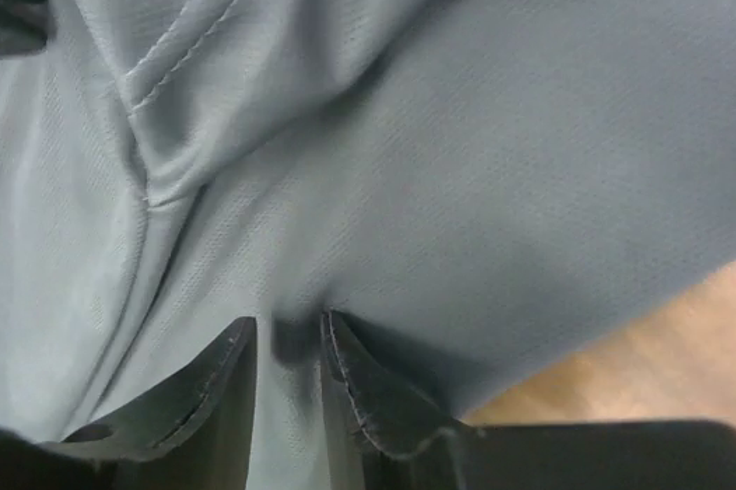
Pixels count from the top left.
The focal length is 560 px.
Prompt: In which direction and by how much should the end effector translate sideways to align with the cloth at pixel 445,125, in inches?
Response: right by 1.4 in

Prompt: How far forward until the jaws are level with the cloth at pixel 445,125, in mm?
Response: 21 mm

